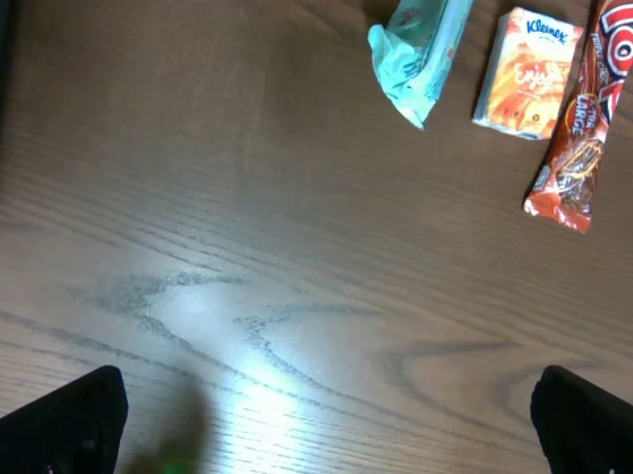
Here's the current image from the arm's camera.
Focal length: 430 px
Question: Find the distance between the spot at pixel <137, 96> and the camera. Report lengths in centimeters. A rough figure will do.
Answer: The camera is 28 cm from the spot at pixel <137, 96>.

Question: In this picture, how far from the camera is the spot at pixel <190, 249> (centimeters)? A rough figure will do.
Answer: It's 30 cm away.

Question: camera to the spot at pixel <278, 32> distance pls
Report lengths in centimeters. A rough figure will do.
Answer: It's about 28 cm away.

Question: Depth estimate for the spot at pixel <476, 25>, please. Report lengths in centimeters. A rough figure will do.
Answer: Maybe 30 cm.

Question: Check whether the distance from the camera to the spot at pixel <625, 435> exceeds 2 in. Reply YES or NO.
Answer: YES.

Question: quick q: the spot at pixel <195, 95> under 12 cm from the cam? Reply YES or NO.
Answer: NO.

